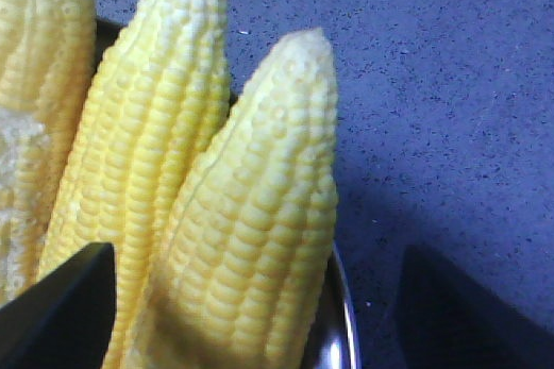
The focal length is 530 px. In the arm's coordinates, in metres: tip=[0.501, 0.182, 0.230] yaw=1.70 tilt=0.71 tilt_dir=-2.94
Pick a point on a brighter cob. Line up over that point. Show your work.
Brighter cob: at (236, 274)
Where the gripper would land: (263, 282)
Error right in the picture ≈ -0.007 m
Error up in the picture ≈ 0.002 m
Picture right, in the arm's axes = (cos(yaw), sin(yaw)) = (cos(1.70), sin(1.70)) = (-0.129, 0.992)
Picture up, in the arm's axes = (-sin(yaw), cos(yaw)) = (-0.992, -0.129)
Move = error right * picture right + error up * picture up = -0.007 * (-0.129, 0.992) + 0.002 * (-0.992, -0.129) = (-0.001, -0.007) m
New position = tip + move = (0.501, 0.182) + (-0.001, -0.007) = (0.500, 0.175) m
Length of the move = sqrt((-0.001)^2 + (-0.007)^2) = 0.007 m
Already lined up (within 0.02 m)? 0.007 < 0.02, so yes
